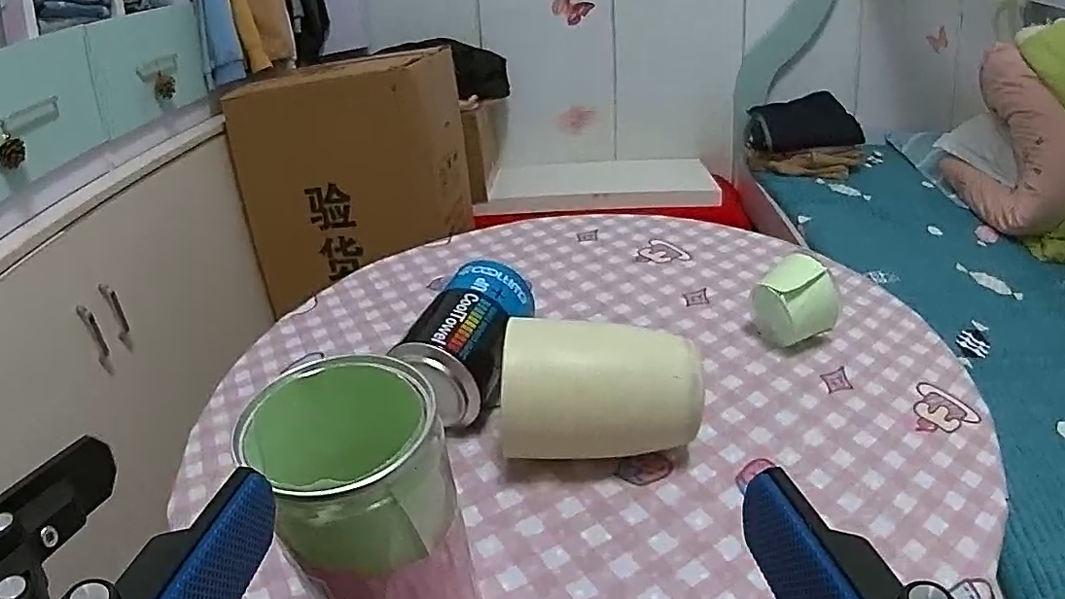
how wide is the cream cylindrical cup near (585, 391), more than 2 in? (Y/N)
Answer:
Y
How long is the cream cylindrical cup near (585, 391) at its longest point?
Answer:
4.1 in
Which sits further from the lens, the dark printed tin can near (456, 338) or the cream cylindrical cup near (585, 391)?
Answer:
the dark printed tin can
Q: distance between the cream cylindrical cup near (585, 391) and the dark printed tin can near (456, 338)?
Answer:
3.5 in
